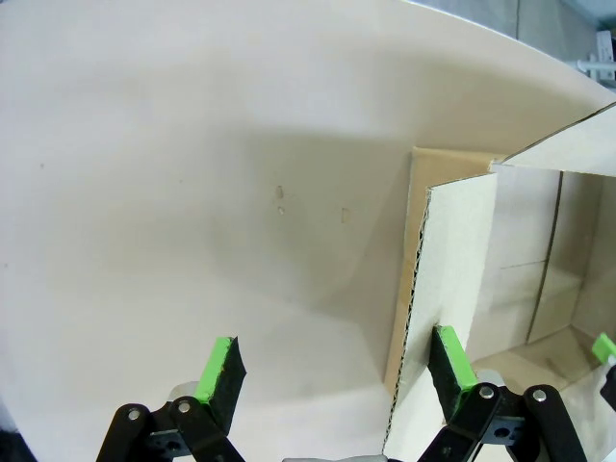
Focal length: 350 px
### Figure out whether pixel (98, 313) or pixel (91, 27) is nearer the camera. Answer in a sentence.
Pixel (91, 27) is closer.

### please estimate depth for pixel (359, 66)
Tell me briefly.
245 millimetres or so.

### From pixel (290, 210), how far is pixel (91, 27)? Answer in a sentence.
That's roughly 206 millimetres.

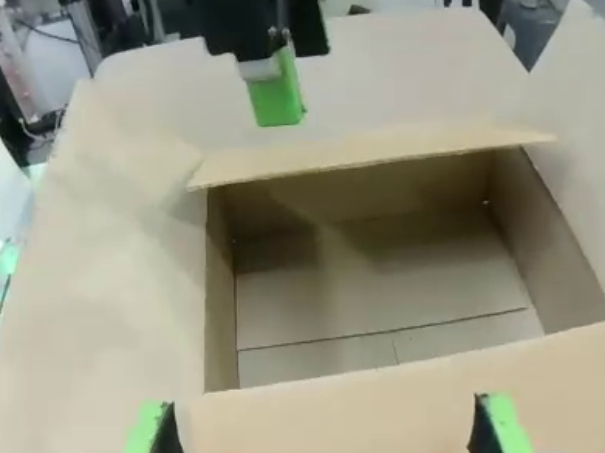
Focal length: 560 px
### Figure out whether pixel (418, 122) or pixel (602, 195) is nearer the camera. Answer in a sentence.
Pixel (602, 195) is closer.

### please estimate depth for pixel (533, 30)
Tell me briefly.
1713 millimetres or so.

### From pixel (157, 323), how far is pixel (331, 108)? Answer in a sentence.
That's roughly 403 millimetres.

